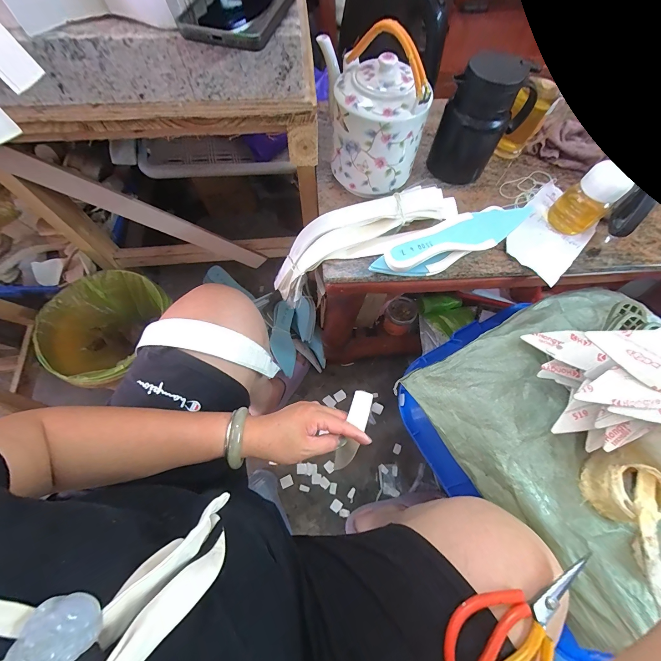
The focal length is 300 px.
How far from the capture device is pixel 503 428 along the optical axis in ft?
1.559

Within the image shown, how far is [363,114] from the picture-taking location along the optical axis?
1.453 ft

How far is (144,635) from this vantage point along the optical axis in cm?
16.0

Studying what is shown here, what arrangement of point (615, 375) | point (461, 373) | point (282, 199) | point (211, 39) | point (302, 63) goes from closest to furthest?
point (211, 39)
point (302, 63)
point (615, 375)
point (461, 373)
point (282, 199)

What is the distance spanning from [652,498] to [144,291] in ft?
3.365

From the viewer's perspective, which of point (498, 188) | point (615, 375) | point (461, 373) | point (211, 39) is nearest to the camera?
point (211, 39)

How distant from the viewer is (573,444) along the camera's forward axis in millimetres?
456

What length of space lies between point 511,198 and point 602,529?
0.568m

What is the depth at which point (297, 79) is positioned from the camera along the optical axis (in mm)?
306

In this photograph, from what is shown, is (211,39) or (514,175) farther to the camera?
(514,175)

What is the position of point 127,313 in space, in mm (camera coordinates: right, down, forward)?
(-529, -44, 778)

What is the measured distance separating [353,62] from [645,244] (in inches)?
23.96

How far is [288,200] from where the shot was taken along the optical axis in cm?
129.9

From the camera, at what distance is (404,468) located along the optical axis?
817 mm

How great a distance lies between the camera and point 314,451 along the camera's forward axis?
0.354 m

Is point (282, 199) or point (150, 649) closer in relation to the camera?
point (150, 649)

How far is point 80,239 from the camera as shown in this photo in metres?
0.743

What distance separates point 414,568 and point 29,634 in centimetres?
35.0

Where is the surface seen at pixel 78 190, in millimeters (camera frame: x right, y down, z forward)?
(-496, -277, 590)

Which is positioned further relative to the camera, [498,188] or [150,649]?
[498,188]

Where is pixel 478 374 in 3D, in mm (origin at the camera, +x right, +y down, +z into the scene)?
(256, 77, 517)

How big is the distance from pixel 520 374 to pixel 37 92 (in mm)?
716

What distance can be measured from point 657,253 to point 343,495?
835mm
